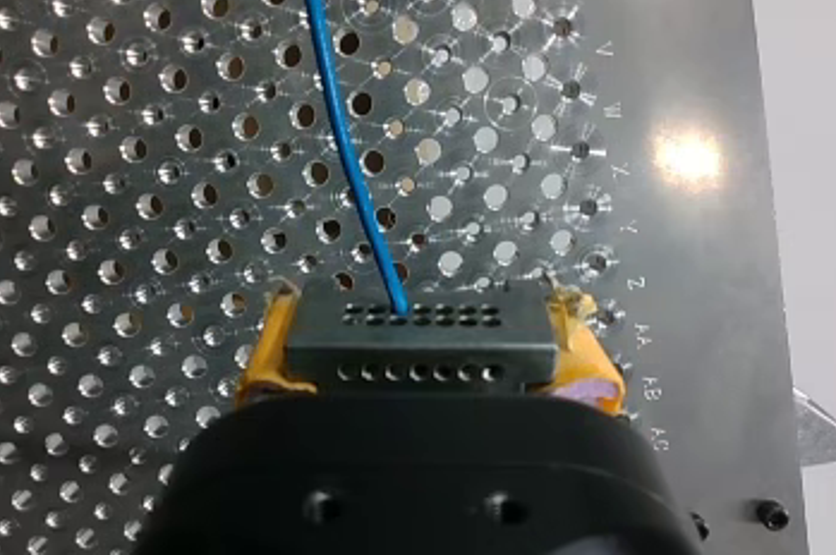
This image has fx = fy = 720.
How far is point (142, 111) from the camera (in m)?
0.25
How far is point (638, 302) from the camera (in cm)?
27.1
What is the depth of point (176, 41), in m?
0.25
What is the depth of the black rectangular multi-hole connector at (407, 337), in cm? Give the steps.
Actual size ≈ 4.1 cm
Endpoints: (288, 337), (552, 337)
Size in pixels = 552 - 288 = 264 px
Distance = focal length × actual size / size in pixels = 720 × 4.1 / 264 = 11.2 cm
